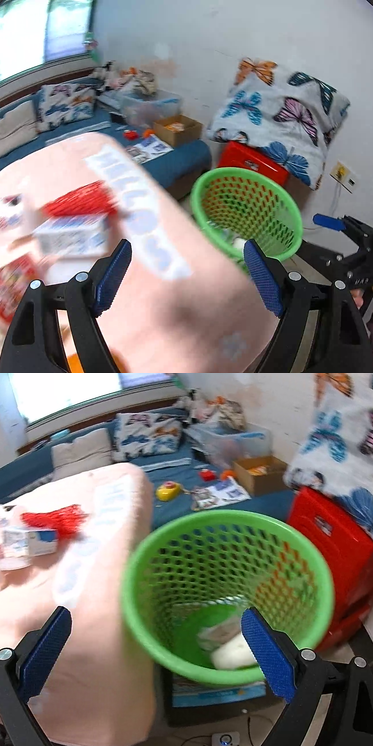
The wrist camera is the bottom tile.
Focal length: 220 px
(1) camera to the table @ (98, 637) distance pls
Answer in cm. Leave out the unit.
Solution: 20.7
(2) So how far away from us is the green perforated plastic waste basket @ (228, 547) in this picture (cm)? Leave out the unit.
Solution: 38.1
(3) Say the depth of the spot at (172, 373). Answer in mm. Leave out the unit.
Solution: 1497
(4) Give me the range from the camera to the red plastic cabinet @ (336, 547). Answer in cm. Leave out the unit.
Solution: 40.2
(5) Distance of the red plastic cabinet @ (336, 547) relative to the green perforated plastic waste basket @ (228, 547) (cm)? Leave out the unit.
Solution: 27.1
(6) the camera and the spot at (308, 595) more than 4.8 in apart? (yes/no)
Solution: yes
